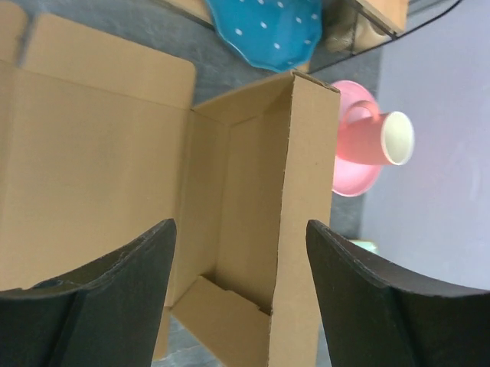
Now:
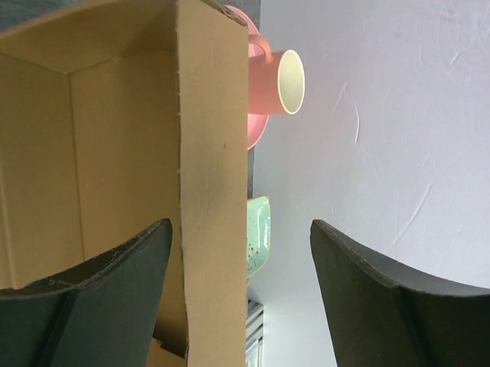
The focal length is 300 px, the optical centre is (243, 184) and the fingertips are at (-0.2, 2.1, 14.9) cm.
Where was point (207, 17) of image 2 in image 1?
[311, 88]
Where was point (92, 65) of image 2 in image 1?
[242, 121]
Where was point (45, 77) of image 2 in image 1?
[217, 128]
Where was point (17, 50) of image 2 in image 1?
[207, 111]
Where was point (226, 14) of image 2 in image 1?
[324, 86]
